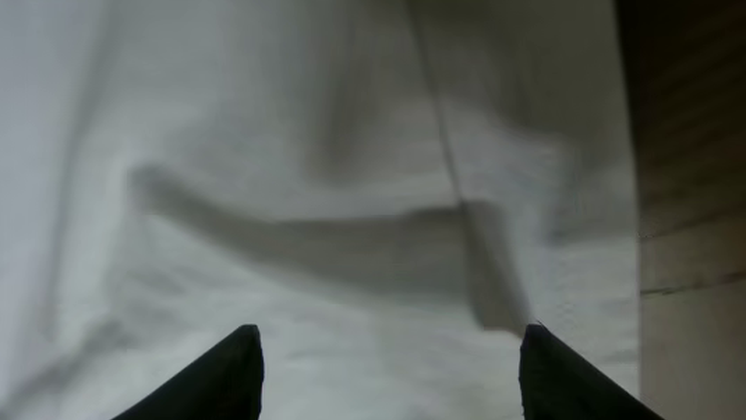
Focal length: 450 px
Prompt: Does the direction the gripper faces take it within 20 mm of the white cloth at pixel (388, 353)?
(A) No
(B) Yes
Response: (A)

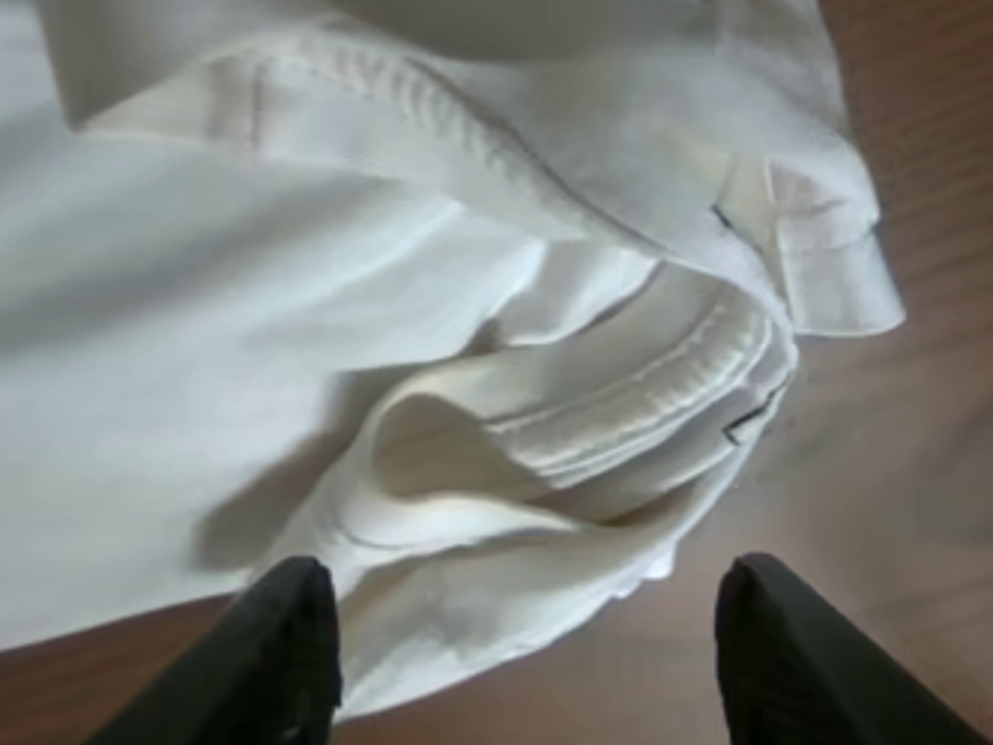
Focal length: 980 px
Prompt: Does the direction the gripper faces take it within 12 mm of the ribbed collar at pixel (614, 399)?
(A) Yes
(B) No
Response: (B)

